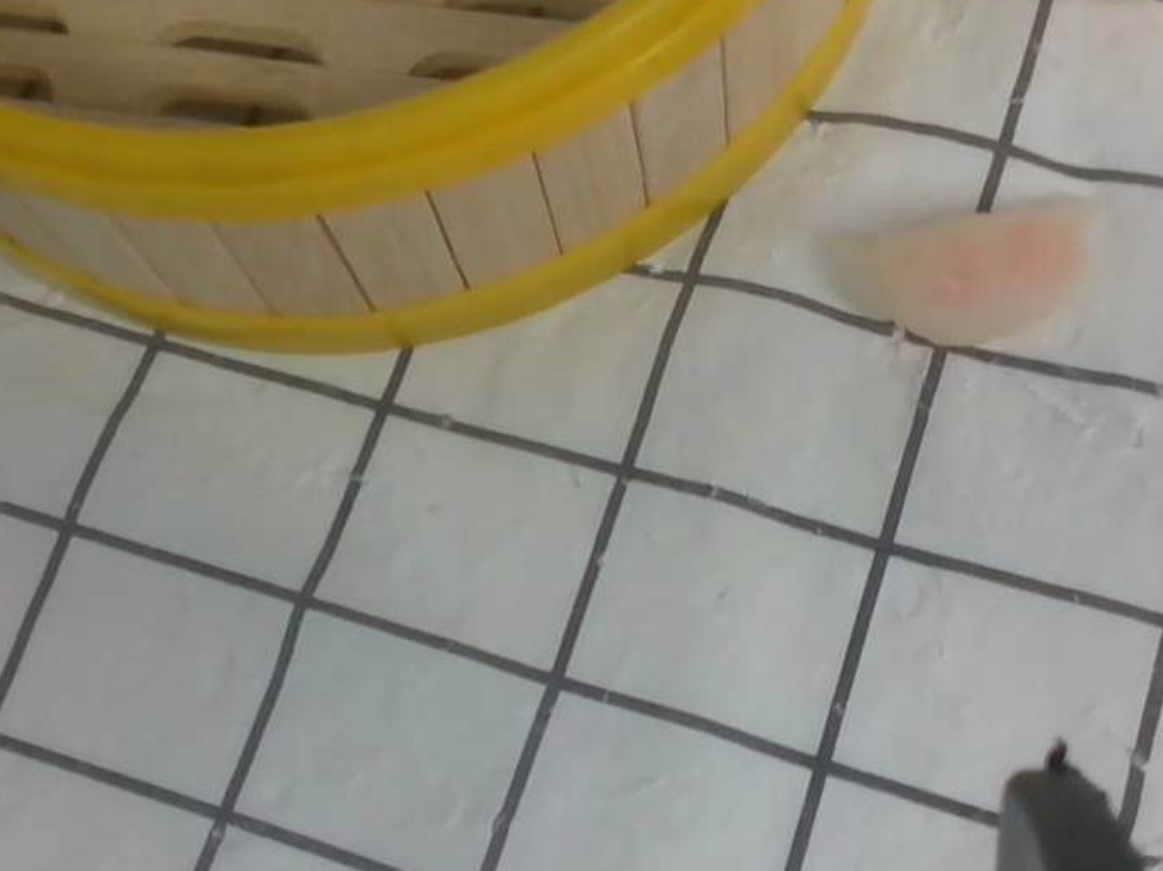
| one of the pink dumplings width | 2.3cm |
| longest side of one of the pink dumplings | 3.8cm |
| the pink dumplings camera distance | 27.0cm |
